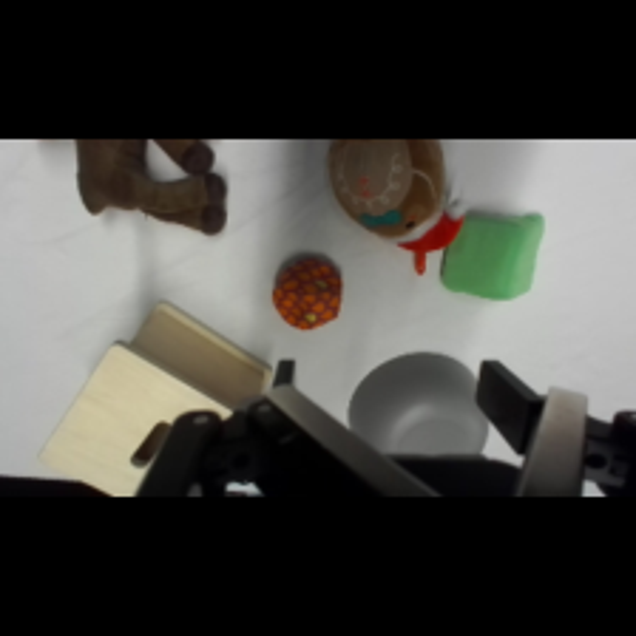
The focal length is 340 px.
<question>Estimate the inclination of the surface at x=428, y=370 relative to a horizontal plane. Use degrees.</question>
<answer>34 degrees</answer>
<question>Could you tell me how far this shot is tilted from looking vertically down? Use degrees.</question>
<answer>21 degrees</answer>
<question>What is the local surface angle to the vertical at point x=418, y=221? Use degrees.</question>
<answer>57 degrees</answer>
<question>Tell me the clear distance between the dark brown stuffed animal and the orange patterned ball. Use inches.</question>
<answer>2.8in</answer>
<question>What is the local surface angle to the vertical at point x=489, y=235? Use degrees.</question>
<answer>59 degrees</answer>
